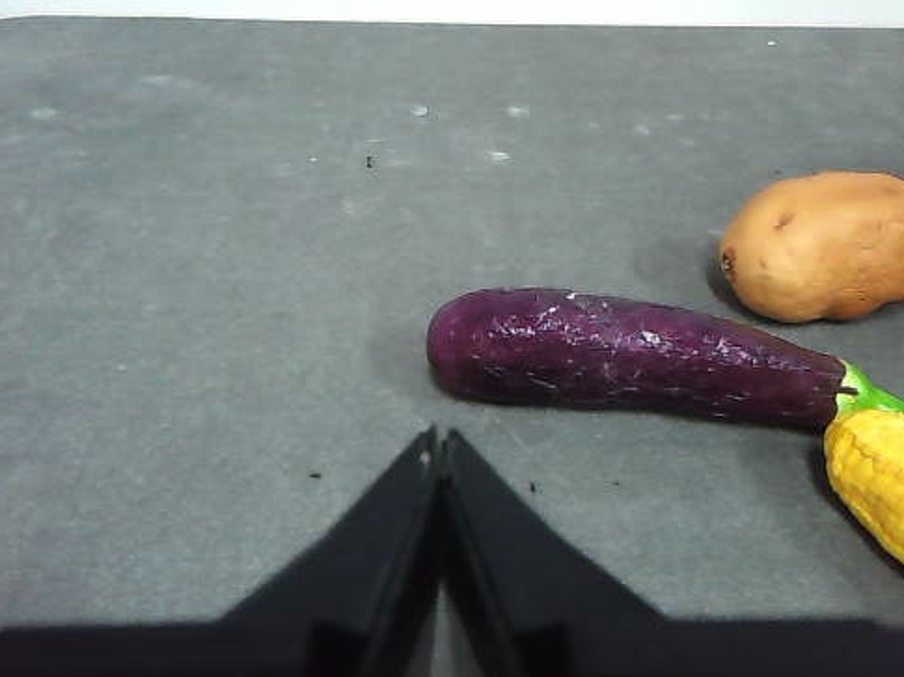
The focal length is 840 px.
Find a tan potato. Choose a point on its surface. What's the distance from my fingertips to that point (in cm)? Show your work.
Where the fingertips would meet: pixel (438, 458), depth ≈ 13.3 cm
Tan potato: pixel (837, 243), depth ≈ 34.0 cm
Ahead = object depth − fingertip depth = 34.0 − 13.3 = 20.7 cm
Right of the fingertips ≈ 15.9 cm
Down from the fingertips ≈ -4.4 cm
Distance = √(ahead² + right² + down²) = √(20.7² + 15.9² + (-4.4)²) = 26.5 cm
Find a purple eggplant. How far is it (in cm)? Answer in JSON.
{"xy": [632, 357], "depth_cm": 29.6}
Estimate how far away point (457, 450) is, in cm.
12.1
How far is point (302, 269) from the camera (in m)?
0.392
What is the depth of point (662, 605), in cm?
24.4
